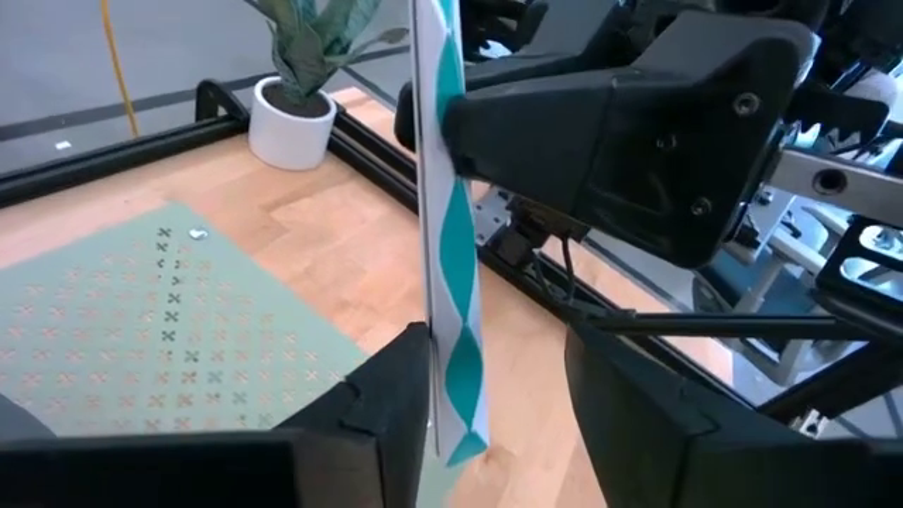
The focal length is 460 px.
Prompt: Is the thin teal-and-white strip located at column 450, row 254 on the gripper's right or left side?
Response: Left.

